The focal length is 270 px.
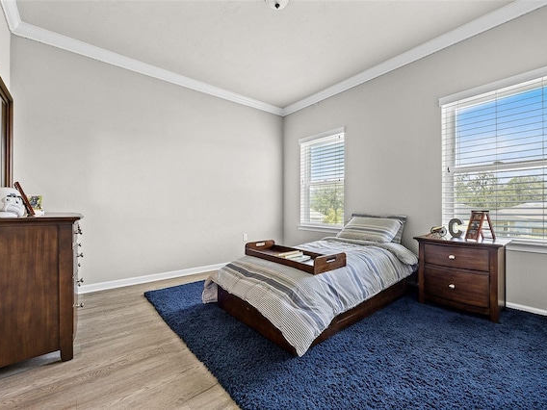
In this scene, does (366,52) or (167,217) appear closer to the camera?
(366,52)

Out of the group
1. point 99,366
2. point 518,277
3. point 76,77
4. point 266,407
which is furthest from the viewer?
point 76,77

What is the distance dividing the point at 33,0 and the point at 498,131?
4.37 metres

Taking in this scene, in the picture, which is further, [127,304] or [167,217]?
[167,217]

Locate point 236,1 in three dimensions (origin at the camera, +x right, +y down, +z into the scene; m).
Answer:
(-0.32, -1.78, 2.32)

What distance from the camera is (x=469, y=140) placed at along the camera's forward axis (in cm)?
267

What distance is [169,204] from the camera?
363cm

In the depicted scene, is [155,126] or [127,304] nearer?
[127,304]

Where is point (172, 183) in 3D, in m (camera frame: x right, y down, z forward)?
(-1.37, -0.30, 3.66)

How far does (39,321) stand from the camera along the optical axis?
1.65m

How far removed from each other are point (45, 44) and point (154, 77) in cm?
106

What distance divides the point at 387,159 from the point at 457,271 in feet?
5.11

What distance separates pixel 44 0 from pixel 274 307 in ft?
10.6

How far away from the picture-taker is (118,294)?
9.62 ft

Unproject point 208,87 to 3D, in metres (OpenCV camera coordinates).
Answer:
(-0.95, -1.73, 3.91)

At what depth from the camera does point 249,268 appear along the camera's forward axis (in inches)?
87.2

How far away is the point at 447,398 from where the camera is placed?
1324mm

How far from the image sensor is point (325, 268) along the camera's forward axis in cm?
200

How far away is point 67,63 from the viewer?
2.94 m

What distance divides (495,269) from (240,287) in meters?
2.06

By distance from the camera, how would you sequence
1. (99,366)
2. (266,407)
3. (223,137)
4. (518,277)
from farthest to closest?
(223,137) → (518,277) → (99,366) → (266,407)

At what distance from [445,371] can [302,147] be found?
12.0 feet

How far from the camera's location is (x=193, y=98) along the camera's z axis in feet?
12.5
